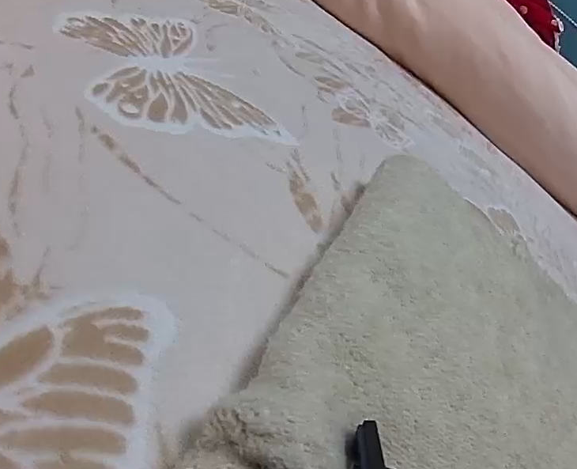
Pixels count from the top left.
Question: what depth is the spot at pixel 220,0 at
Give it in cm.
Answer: 37.4

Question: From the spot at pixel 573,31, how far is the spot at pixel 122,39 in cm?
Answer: 148.7

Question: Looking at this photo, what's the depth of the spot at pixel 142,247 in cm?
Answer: 13.7

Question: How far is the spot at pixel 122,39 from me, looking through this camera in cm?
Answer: 22.6

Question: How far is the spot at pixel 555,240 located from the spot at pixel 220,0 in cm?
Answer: 38.0

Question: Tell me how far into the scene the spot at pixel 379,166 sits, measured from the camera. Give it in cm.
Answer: 28.3

